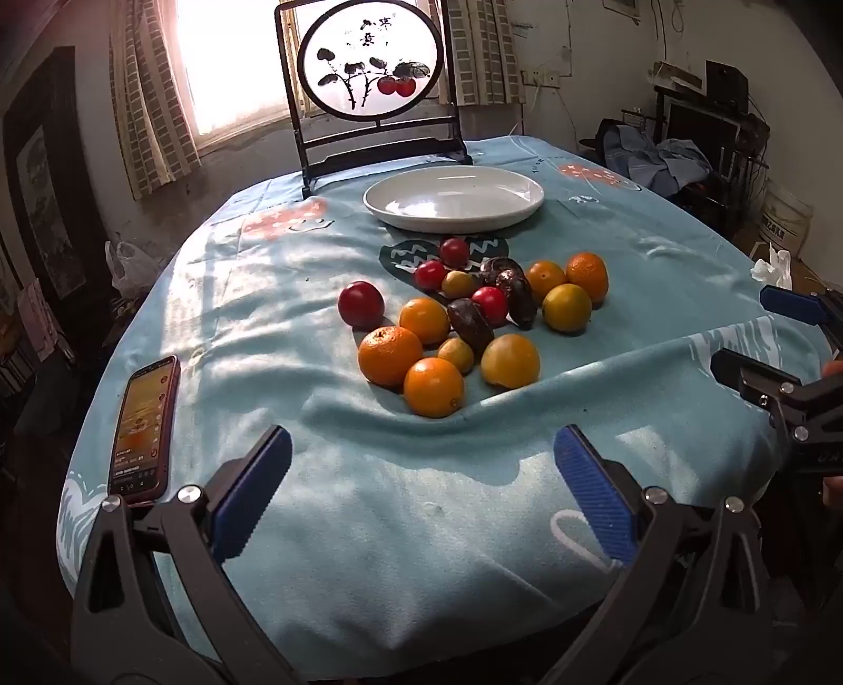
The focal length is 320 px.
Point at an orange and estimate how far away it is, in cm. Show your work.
Pixel: (388, 350)
Edges: (367, 379), (407, 330)
Span in pixels = √((407 - 367)² + (379 - 330)²) = 63 px
Actual span ≈ 4.3 cm
Depth = focal length · actual span / span in pixels = 320 · 4.3 / 63 = 21.8 cm
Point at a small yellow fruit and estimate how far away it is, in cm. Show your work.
Pixel: (454, 350)
Edges: (443, 343), (473, 364)
Span in pixels = √((473 - 443)² + (364 - 343)²) = 37 px
Actual span ≈ 2.6 cm
Depth = focal length · actual span / span in pixels = 320 · 2.6 / 37 = 22.5 cm
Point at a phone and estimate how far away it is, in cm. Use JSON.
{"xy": [150, 412], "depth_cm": 21.4}
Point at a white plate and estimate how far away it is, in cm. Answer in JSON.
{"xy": [431, 198], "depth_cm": 47.7}
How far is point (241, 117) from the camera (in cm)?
93.6
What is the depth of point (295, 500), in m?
0.16
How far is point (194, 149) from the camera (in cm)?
87.3
